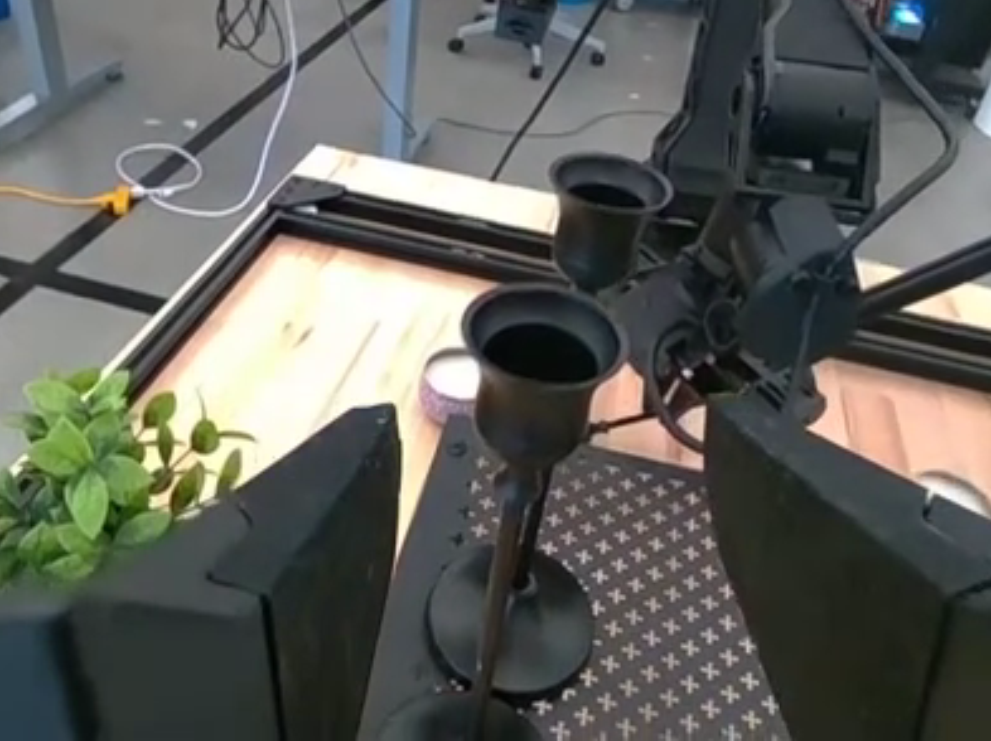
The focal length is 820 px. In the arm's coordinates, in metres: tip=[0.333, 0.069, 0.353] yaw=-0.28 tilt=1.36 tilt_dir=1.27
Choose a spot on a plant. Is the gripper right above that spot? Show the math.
Plant: at (109, 480)
Spot straight below the gripper: below the image
Offset right in the image: about -0.150 m
Offset up in the image: about 0.167 m
Image right, in the arm's axes = (cos(yaw), sin(yaw)) = (cos(-0.28), sin(-0.28)) = (0.961, -0.276)
Image up, in the arm's axes = (-sin(yaw), cos(yaw)) = (0.276, 0.961)
Move = offset right * image right + offset up * image up = -0.150 * (0.961, -0.276) + 0.167 * (0.276, 0.961) = (-0.098, 0.202) m
New position = tip + move = (0.333, 0.069) + (-0.098, 0.202) = (0.235, 0.271) m
Distance to move = sqrt((-0.098)^2 + 0.202^2) = 0.225 m
Lined up (within 0.02 m)? 0.225 >= 0.02, so no
